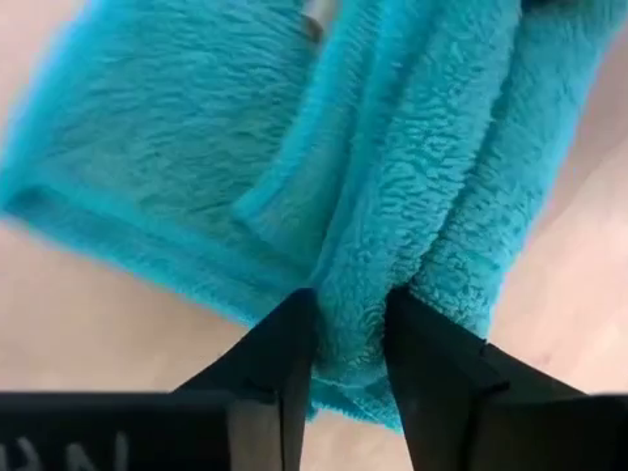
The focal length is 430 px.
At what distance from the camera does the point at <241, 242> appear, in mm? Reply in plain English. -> Approximately 100 mm.
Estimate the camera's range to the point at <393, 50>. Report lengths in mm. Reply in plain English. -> Estimated at 99 mm.
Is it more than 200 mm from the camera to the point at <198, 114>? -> Nope
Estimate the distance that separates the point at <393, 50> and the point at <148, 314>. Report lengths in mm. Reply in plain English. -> Roughly 84 mm in a straight line.
